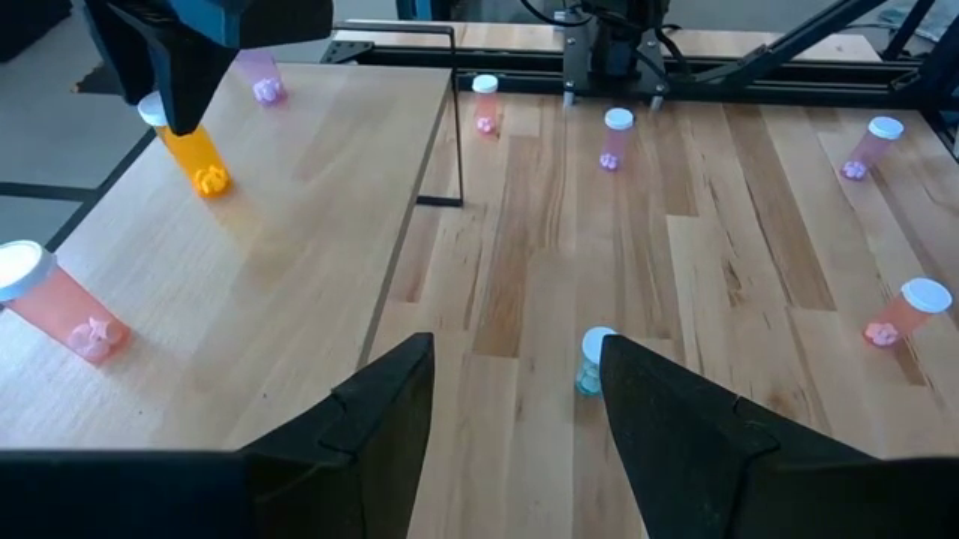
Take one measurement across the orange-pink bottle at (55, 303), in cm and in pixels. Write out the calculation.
Physical size: about 2.4 cm
Opposite edges: (39, 327), (73, 279)
Apparent size = sqrt((73 - 39)^2 + (327 - 279)^2) = 59 px
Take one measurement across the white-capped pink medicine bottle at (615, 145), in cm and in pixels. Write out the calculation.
Physical size: about 6.4 cm
Opposite edges: (613, 169), (620, 108)
Apparent size = sqrt((620 - 613)^2 + (169 - 108)^2) = 61 px
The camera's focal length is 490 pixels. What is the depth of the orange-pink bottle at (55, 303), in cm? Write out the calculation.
Depth = focal length * physical size / apparent size = 490 * 2.4 / 59 = 19.9 cm
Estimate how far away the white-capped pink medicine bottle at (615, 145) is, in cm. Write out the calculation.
Depth = focal length * physical size / apparent size = 490 * 6.4 / 61 = 51.4 cm
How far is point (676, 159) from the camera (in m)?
0.532
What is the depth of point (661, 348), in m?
0.393
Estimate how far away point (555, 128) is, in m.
0.573
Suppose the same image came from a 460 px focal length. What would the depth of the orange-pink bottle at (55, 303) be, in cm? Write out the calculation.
Depth = focal length * physical size / apparent size = 460 * 2.4 / 59 = 18.7 cm
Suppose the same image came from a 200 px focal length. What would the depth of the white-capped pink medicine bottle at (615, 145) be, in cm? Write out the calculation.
Depth = focal length * physical size / apparent size = 200 * 6.4 / 61 = 21.0 cm
